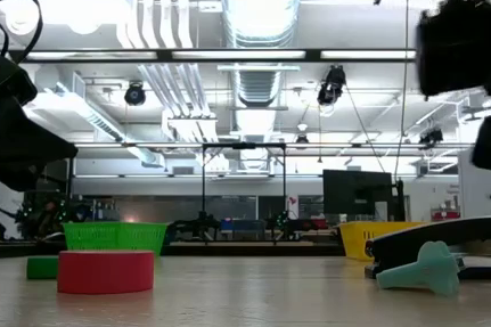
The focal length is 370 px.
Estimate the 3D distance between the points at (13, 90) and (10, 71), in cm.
2.5
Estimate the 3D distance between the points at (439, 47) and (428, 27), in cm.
1.5
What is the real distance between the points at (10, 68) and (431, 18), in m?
0.41
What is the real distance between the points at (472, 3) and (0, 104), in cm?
41.1
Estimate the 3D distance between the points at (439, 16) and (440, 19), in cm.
0.2
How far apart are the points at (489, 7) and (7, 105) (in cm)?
42.0
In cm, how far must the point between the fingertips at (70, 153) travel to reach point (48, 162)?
2.7
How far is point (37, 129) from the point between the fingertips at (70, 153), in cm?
3.9
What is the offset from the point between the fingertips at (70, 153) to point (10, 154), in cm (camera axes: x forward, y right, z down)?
-2.0, -5.1, 0.3
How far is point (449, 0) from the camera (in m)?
0.23
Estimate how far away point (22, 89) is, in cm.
43.0
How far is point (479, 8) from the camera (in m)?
0.23
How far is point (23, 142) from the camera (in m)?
0.38
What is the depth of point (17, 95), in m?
0.43
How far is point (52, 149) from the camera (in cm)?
39.0
